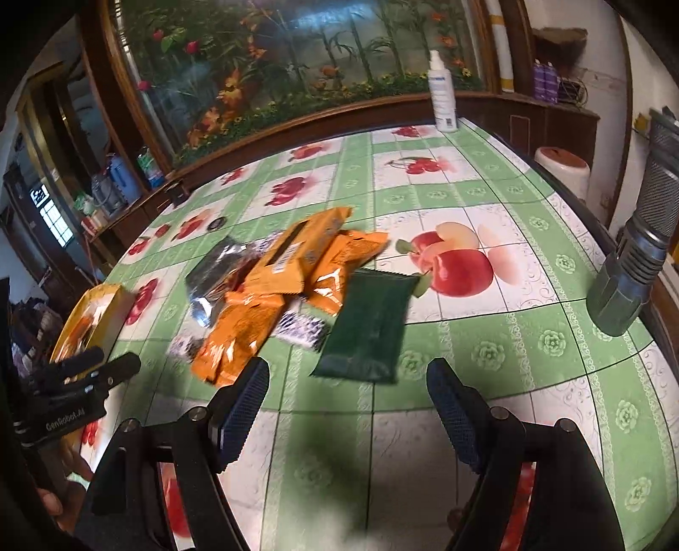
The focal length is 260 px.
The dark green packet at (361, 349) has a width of five centimetres.
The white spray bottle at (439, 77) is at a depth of thirty-three centimetres.
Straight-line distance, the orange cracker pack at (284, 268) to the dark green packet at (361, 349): eight centimetres.
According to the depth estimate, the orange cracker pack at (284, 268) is nineteen centimetres from the camera.
